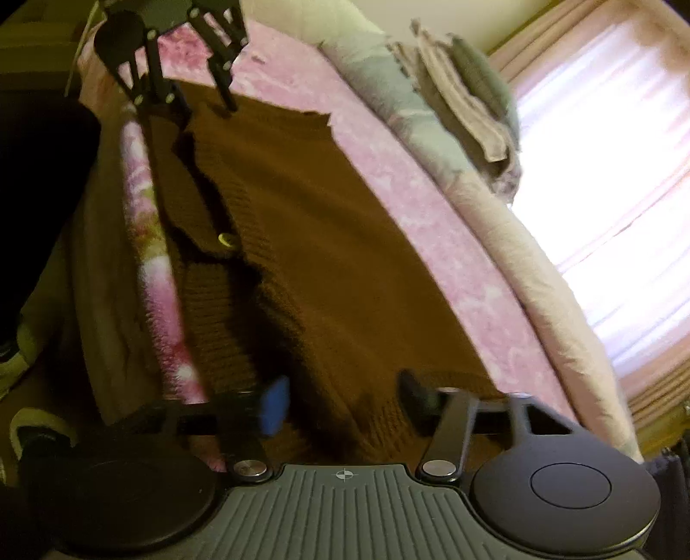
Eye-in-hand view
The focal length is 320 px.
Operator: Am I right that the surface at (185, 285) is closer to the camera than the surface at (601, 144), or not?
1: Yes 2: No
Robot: 1
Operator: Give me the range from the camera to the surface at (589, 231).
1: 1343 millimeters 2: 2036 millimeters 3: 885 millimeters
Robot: 1
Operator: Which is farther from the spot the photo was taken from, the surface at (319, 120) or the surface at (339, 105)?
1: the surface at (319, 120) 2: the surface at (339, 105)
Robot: 2
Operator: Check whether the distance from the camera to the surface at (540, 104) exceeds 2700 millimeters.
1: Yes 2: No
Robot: 2
